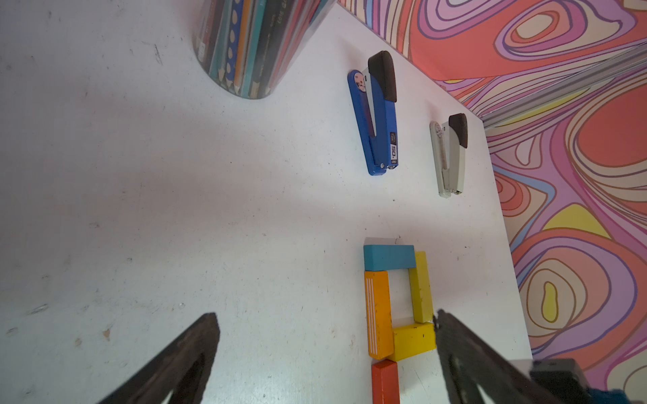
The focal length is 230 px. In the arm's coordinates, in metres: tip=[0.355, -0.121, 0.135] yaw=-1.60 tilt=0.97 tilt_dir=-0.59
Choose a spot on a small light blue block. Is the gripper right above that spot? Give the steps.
Small light blue block: at (382, 257)
Spot straight below the gripper: (236, 302)
Error right in the image: about 0.165 m
Error up in the image: about 0.040 m
Image right, in the arm's axes = (cos(yaw), sin(yaw)) = (cos(-1.60), sin(-1.60)) = (-0.029, -1.000)
Image up, in the arm's axes = (-sin(yaw), cos(yaw)) = (1.000, -0.029)
Move = error right * image right + error up * image up = 0.165 * (-0.029, -1.000) + 0.040 * (1.000, -0.029) = (0.035, -0.166) m
Goal = tip + move = (0.355, -0.121) + (0.035, -0.166) = (0.390, -0.287) m
Distance to move = sqrt(0.035^2 + (-0.166)^2) = 0.170 m
Lined up (within 0.02 m)? 0.170 >= 0.02, so no
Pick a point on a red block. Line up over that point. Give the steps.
Red block: at (382, 369)
Spot straight below the gripper: (236, 302)
Error right in the image: about 0.164 m
Error up in the image: about -0.072 m
Image right, in the arm's axes = (cos(yaw), sin(yaw)) = (cos(-1.60), sin(-1.60)) = (-0.029, -1.000)
Image up, in the arm's axes = (-sin(yaw), cos(yaw)) = (1.000, -0.029)
Move = error right * image right + error up * image up = 0.164 * (-0.029, -1.000) + (-0.072) * (1.000, -0.029) = (-0.077, -0.162) m
Goal = tip + move = (0.355, -0.121) + (-0.077, -0.162) = (0.278, -0.283) m
Distance to move = sqrt((-0.077)^2 + (-0.162)^2) = 0.179 m
Already lined up (within 0.02 m)? 0.179 >= 0.02, so no
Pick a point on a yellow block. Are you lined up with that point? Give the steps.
Yellow block: at (376, 279)
Spot straight below the gripper: (236, 302)
Error right in the image: about 0.155 m
Error up in the image: about 0.016 m
Image right, in the arm's axes = (cos(yaw), sin(yaw)) = (cos(-1.60), sin(-1.60)) = (-0.029, -1.000)
Image up, in the arm's axes = (-sin(yaw), cos(yaw)) = (1.000, -0.029)
Move = error right * image right + error up * image up = 0.155 * (-0.029, -1.000) + 0.016 * (1.000, -0.029) = (0.012, -0.155) m
Goal = tip + move = (0.355, -0.121) + (0.012, -0.155) = (0.367, -0.276) m
Distance to move = sqrt(0.012^2 + (-0.155)^2) = 0.155 m
Lined up (within 0.02 m)? 0.155 >= 0.02, so no
